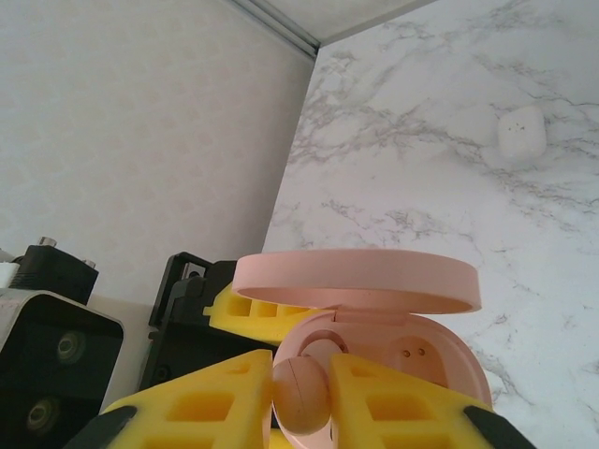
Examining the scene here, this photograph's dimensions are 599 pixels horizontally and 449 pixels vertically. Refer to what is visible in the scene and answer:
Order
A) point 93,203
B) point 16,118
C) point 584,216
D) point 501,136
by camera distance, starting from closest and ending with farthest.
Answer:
point 584,216
point 501,136
point 16,118
point 93,203

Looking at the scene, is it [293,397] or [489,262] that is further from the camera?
[489,262]

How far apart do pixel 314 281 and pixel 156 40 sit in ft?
2.28

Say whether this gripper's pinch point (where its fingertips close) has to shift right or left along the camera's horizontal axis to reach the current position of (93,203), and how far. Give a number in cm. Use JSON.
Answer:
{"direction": "left", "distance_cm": 34.0}

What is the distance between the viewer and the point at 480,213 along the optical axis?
41.4cm

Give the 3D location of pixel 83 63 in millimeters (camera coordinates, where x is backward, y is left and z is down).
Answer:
(-567, 340, -253)

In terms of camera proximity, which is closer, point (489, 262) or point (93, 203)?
point (489, 262)

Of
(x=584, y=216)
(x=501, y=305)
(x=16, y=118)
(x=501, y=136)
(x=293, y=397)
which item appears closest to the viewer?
(x=293, y=397)

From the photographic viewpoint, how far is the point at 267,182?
0.79 m

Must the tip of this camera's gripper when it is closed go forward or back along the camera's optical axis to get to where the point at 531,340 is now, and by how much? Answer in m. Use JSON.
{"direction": "forward", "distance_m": 0.252}

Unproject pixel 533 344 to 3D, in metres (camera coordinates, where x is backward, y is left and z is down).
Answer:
(-0.343, -0.220, 0.114)

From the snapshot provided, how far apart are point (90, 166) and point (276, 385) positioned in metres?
0.61

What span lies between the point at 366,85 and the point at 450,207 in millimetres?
286

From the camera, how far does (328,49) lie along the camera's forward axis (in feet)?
2.42

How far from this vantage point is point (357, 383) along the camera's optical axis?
72 mm

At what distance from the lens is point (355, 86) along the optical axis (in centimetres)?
64.3

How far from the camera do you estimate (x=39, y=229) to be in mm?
550

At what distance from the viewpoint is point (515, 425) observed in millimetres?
338

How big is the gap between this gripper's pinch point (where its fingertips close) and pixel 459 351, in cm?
4.1

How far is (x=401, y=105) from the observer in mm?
548

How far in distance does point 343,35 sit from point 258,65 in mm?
180

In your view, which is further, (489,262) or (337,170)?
(337,170)

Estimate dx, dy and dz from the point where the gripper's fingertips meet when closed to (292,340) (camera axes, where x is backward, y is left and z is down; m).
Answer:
(-0.012, 0.003, -0.002)

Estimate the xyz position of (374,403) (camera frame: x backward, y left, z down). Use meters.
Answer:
(-0.069, -0.014, 0.034)

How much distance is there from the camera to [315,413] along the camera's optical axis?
0.08m

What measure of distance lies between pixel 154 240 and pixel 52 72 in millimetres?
303

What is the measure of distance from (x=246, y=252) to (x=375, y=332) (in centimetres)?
69.5
